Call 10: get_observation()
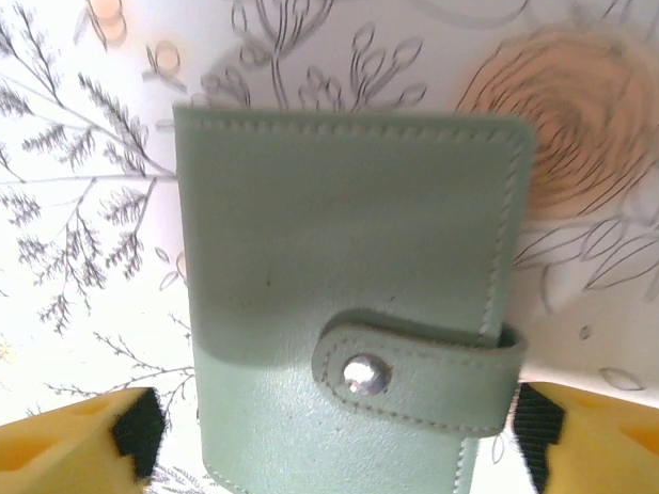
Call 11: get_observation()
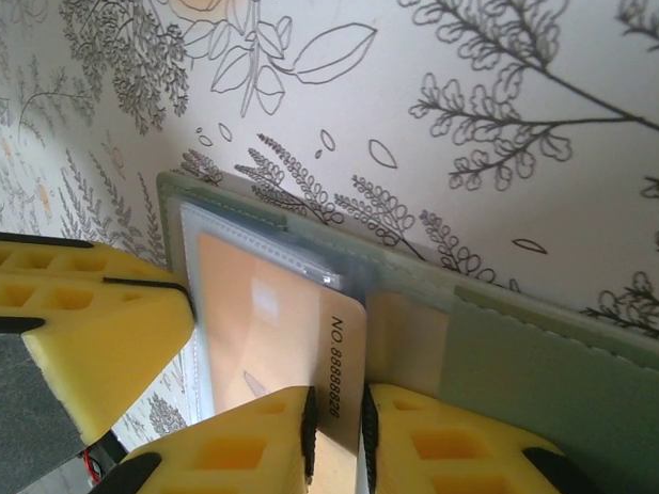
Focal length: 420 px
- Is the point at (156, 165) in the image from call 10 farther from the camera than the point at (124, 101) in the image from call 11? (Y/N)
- N.
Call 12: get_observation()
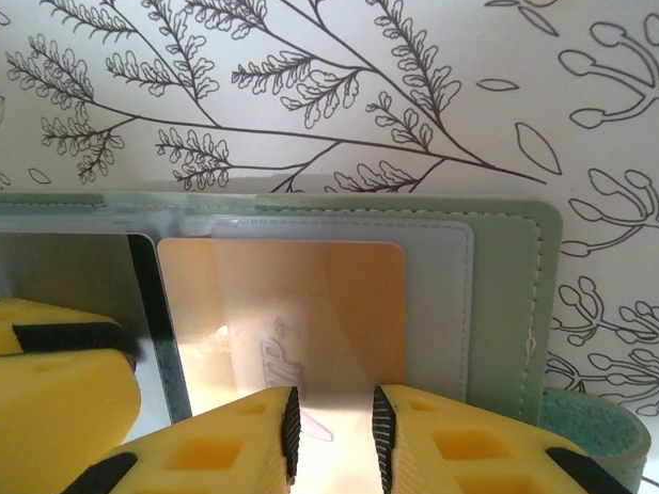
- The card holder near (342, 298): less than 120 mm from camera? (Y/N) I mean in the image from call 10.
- Y.
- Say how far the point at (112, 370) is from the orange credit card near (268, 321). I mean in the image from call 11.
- 40 mm.
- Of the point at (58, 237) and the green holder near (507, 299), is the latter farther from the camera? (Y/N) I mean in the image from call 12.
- N.
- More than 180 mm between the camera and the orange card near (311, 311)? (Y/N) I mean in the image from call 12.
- N.
